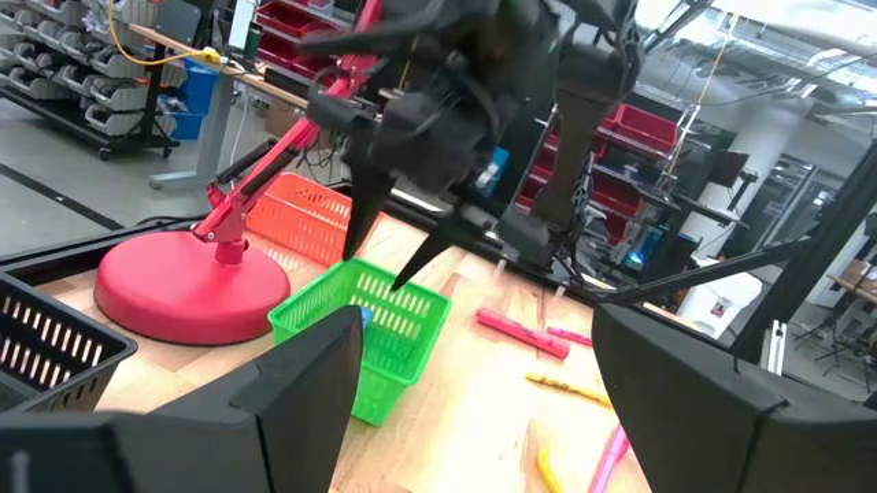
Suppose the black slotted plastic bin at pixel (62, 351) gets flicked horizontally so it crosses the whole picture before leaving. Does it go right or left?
right

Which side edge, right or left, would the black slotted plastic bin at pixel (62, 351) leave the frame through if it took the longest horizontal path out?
right

